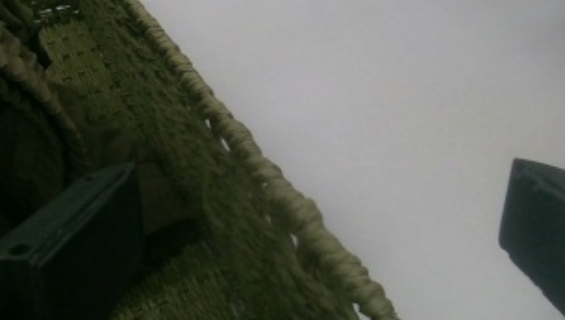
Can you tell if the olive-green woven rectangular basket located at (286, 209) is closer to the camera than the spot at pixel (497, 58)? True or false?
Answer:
True.
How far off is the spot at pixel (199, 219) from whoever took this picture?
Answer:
About 21.1 centimeters.
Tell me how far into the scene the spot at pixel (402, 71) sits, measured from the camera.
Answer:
About 33.1 centimeters.
